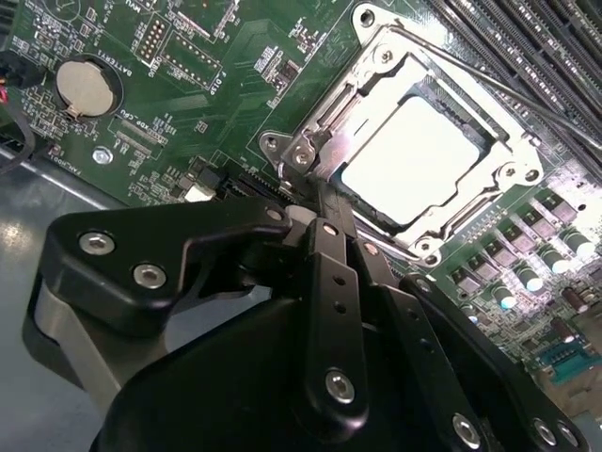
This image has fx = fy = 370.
The camera depth at the spot at [250, 65] is 0.137m.
Looking through the camera, the spot at [492, 331] is about 0.209m away.
In this image, the depth of the spot at [208, 140] is roughly 0.152m.
A string stretched from the spot at [250, 65] to the spot at [208, 140] would measure 0.035m.
For the spot at [428, 169] versus the spot at [461, 360], the deeper object is the spot at [428, 169].
The camera is separated from the spot at [499, 127] by 0.146m.
The camera sees the spot at [129, 177] at a depth of 0.161m.
The spot at [461, 360] and the spot at [492, 331] sit about 0.132m from each other.
